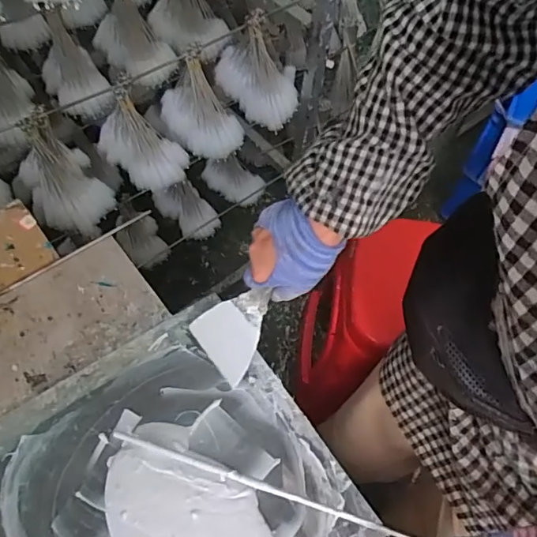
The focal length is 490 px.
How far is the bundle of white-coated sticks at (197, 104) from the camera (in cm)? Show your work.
Opposite edges: (186, 55), (241, 146)
Real span ≈ 20.3 cm
Span in pixels = √((241 - 186)² + (146 - 55)²) = 106 px
Depth = focal length · real span / span in pixels = 490 · 20.3 / 106 = 93.8 cm
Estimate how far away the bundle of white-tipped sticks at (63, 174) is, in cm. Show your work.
Opposite edges: (24, 125), (106, 216)
Real span ≈ 20.5 cm
Span in pixels = √((106 - 24)² + (216 - 125)²) = 122 px
Depth = focal length · real span / span in pixels = 490 · 20.5 / 122 = 82.3 cm
